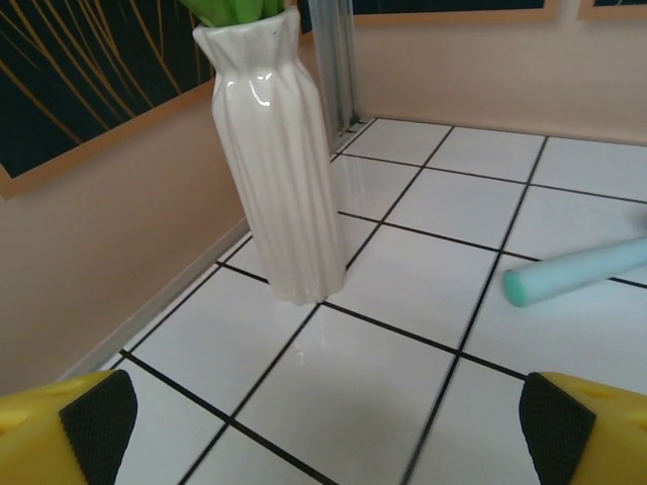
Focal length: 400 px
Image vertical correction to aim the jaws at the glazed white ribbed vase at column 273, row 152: Up
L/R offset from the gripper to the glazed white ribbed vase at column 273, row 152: Left: 1 inch
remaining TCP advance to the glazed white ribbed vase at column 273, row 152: 6 inches
